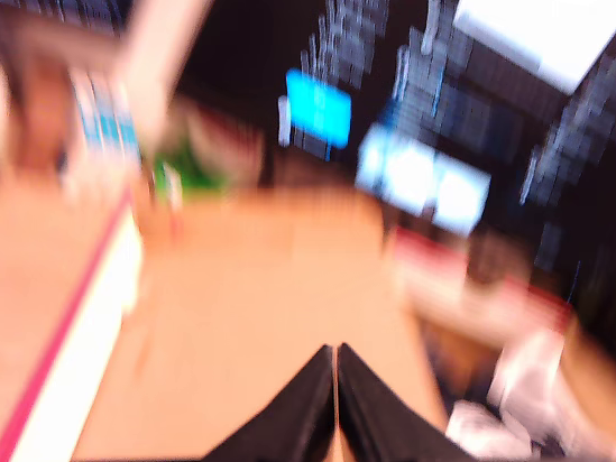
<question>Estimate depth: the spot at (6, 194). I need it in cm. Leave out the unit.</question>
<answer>40.1</answer>
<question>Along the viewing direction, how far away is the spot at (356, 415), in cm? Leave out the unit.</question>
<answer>9.3</answer>
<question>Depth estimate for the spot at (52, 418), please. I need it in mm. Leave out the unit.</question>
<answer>289</answer>
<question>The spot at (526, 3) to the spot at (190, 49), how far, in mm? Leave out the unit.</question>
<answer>282</answer>
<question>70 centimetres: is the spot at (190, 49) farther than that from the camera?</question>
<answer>No.</answer>
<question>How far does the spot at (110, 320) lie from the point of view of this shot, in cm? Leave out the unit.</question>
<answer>35.5</answer>
